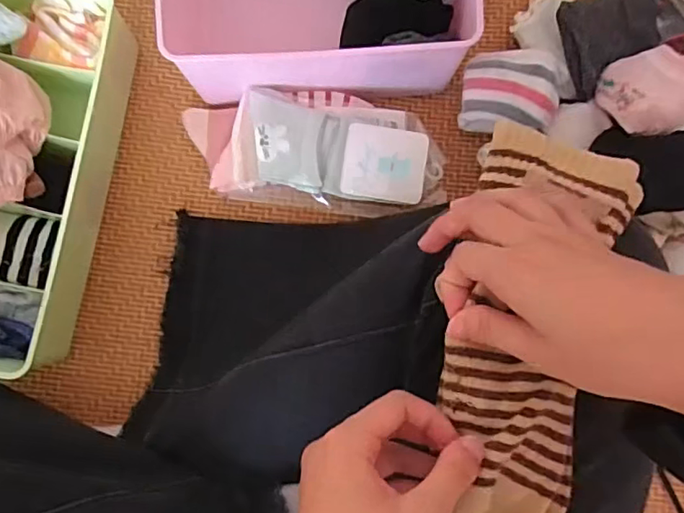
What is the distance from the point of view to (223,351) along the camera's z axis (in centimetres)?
48.2

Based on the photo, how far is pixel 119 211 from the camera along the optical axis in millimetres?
501

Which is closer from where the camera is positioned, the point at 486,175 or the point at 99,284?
the point at 486,175

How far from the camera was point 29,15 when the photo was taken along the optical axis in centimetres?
47.2

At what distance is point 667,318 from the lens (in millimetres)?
213

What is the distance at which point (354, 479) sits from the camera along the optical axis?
0.250 m

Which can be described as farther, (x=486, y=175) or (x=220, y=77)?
(x=220, y=77)

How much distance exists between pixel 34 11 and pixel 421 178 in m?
0.354

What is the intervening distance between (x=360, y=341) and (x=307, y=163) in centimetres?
17.2

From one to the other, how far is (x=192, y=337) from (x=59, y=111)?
21.8 centimetres

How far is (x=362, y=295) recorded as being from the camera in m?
0.375

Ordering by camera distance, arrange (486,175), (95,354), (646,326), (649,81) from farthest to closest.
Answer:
(95,354) → (649,81) → (486,175) → (646,326)

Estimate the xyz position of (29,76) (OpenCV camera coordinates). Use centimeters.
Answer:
(-25.2, -14.6, 45.0)

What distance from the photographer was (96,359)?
490 mm

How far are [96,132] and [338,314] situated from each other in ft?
0.814

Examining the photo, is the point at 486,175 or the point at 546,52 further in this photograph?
the point at 546,52

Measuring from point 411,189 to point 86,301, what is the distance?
0.300 m

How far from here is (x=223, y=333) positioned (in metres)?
0.485

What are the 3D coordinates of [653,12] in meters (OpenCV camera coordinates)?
(0.263, -0.206, 0.485)

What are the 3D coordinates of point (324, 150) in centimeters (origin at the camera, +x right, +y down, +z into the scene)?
(-1.4, -8.7, 46.6)

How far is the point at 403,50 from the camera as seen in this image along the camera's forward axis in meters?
0.444

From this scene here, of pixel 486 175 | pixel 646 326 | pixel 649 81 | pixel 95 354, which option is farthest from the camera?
pixel 95 354

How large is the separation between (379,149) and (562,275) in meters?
0.263
